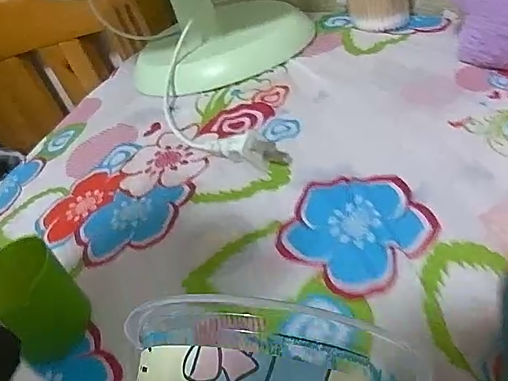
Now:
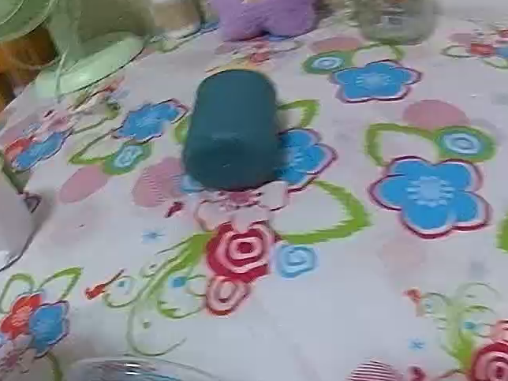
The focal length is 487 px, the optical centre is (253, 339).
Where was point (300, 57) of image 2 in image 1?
out of view
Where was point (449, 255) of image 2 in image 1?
out of view
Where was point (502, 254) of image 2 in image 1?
out of view
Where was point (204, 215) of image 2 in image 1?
out of view
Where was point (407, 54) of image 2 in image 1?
out of view
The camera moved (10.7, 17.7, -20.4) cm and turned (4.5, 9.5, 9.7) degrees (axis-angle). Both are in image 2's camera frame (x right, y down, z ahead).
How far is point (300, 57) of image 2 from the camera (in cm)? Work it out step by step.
Match in image 1: out of view, so can't triangulate
Depth ≈ 45.6 cm
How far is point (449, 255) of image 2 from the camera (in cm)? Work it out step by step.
Match in image 1: out of view, so can't triangulate
Depth ≈ 26.4 cm
